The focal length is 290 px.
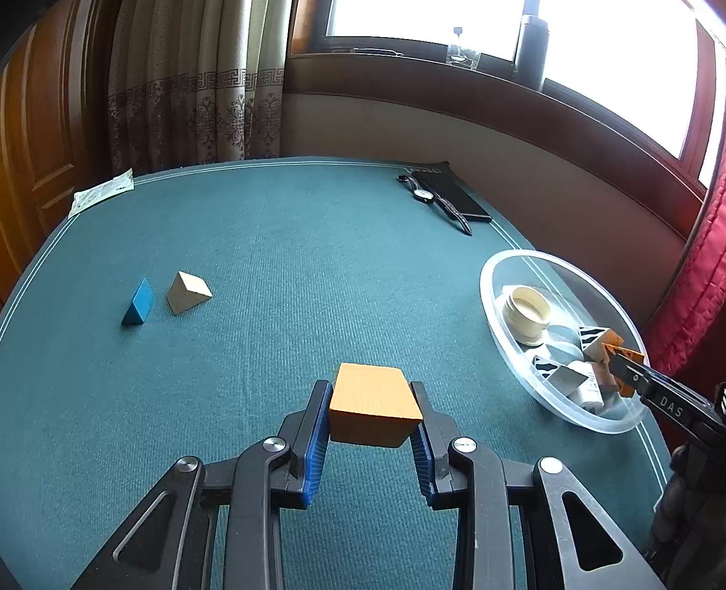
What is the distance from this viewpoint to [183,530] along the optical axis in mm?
39

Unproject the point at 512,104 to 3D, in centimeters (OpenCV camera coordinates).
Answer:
(28.5, -37.5, 42.5)

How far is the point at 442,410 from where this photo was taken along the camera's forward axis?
0.184 m

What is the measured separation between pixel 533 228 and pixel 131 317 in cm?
69.0

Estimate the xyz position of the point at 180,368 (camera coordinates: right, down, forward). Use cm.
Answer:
(-13.2, 5.1, 17.6)

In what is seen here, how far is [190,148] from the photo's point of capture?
2.099 ft

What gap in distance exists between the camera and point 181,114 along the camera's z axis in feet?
1.902

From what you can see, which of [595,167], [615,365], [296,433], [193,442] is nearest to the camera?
[296,433]

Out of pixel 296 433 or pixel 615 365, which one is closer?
pixel 296 433

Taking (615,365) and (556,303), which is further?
(556,303)

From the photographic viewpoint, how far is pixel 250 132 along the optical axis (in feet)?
2.061

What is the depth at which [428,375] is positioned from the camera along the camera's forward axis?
20.3 cm

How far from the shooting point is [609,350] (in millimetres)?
187

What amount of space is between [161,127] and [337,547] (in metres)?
0.933

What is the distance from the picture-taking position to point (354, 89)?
546 mm

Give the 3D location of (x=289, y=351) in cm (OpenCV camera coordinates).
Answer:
(-5.3, 4.0, 20.3)

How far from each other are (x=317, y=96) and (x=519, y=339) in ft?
2.234

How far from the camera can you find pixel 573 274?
0.296m

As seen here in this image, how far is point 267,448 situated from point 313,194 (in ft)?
1.216

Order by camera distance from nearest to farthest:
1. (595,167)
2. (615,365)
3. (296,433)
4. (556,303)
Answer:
(296,433), (615,365), (556,303), (595,167)

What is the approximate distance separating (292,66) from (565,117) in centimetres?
63.0

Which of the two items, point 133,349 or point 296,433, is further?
point 133,349

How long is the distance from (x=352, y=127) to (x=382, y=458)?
669mm
